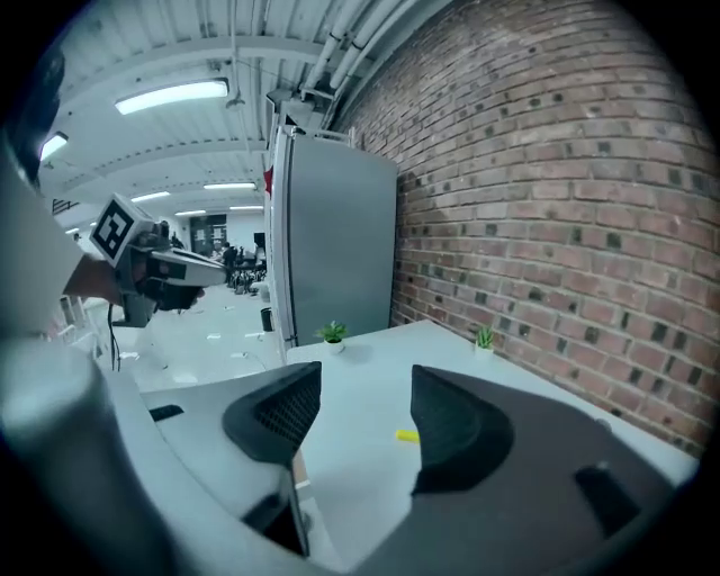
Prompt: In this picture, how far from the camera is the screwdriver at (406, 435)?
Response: 23.9 cm

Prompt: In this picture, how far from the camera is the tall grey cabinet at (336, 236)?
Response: 66.6 cm

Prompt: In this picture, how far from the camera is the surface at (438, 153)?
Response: 57.2 cm

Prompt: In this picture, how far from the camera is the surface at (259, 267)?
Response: 391.4 cm

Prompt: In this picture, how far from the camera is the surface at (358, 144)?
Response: 109.3 cm

